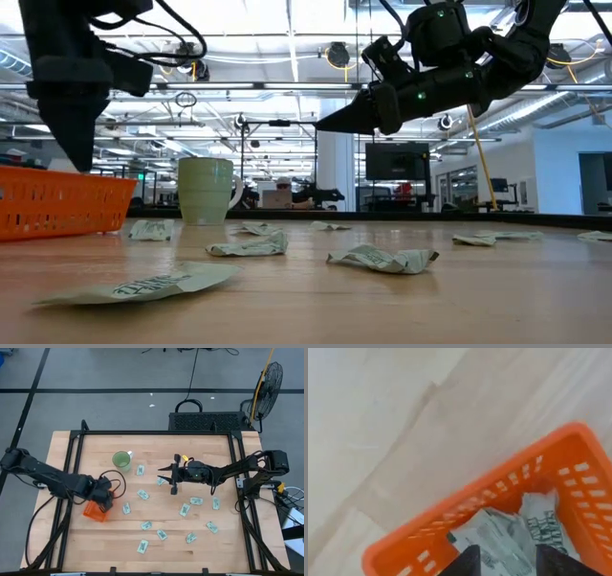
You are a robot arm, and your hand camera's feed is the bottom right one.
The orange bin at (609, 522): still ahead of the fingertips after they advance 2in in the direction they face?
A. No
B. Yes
A
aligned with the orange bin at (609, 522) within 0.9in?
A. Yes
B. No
B
